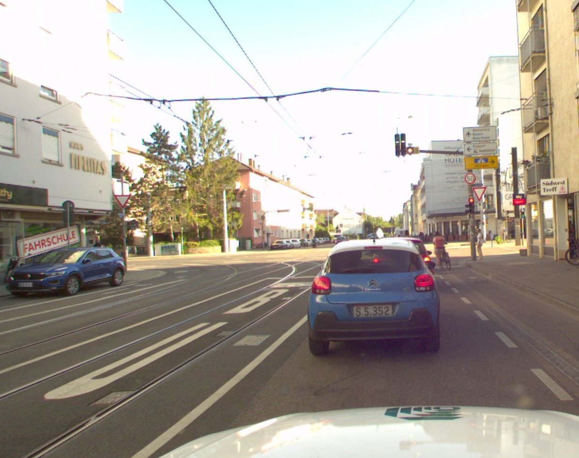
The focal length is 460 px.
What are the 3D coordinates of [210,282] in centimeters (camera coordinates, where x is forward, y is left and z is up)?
(1811, 252, -192)

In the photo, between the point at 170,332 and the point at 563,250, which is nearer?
the point at 170,332

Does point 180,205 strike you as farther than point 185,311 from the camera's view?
Yes

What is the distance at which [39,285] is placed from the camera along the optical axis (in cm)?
1715

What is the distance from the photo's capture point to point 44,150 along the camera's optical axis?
2347 cm

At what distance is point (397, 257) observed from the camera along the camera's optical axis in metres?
5.83

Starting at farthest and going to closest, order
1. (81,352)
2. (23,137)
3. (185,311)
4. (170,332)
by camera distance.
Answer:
(23,137) > (185,311) > (170,332) > (81,352)

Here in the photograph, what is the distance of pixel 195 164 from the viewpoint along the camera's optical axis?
68.0 metres

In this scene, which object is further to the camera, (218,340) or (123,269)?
(123,269)

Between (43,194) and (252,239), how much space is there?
165ft

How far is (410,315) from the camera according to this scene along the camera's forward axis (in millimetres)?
5418

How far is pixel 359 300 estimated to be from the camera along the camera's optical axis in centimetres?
564

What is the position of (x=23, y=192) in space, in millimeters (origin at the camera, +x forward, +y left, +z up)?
(22190, 10018, 1449)

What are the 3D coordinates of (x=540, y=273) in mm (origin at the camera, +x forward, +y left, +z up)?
(12851, -7745, -1366)

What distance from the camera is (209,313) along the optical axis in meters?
10.5

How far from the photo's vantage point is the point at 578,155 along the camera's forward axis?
46.5 feet

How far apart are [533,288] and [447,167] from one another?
64.2m

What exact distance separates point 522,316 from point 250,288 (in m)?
8.93

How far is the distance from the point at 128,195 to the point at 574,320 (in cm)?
2461

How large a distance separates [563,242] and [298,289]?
36.0ft

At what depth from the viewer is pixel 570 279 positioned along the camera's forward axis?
419 inches

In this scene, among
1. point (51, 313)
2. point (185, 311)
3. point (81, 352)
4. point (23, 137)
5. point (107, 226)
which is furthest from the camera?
point (107, 226)

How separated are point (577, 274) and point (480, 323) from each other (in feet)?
21.9
